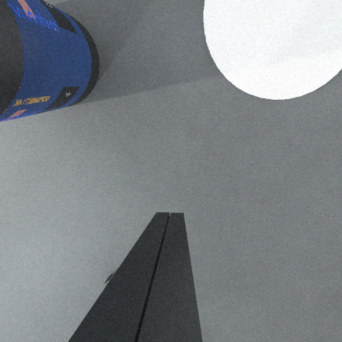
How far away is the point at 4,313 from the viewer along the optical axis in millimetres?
233

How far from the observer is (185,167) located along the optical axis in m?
0.187

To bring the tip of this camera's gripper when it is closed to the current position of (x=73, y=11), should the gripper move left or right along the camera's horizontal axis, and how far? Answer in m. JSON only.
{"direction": "left", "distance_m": 0.054}

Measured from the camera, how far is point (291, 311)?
8.65 inches

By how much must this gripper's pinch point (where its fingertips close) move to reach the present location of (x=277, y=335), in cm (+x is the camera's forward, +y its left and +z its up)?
(10.0, -8.9, -11.2)

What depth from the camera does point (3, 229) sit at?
209 millimetres

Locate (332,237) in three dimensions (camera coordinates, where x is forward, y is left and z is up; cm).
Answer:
(19.7, -11.8, -4.8)

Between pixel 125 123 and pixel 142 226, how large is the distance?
74 mm

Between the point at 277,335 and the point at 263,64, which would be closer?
the point at 263,64

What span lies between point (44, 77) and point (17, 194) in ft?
0.390

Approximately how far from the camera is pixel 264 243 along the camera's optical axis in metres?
0.202

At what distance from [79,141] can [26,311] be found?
14.9cm

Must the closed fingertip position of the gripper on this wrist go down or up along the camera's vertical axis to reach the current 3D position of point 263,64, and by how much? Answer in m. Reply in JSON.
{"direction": "up", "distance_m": 0.087}

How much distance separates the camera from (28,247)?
21.3 centimetres

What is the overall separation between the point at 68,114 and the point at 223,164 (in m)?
0.104

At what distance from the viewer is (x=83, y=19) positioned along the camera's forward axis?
0.537 feet

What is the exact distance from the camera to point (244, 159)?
183 mm

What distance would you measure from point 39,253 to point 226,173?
14.8 cm

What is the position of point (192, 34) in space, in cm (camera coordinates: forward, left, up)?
(16.2, -1.3, 7.9)

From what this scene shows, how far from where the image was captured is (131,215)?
20.1 centimetres

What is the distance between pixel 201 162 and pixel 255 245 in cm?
7.6

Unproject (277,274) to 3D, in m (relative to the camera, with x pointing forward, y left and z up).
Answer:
(0.209, -0.081, -0.078)
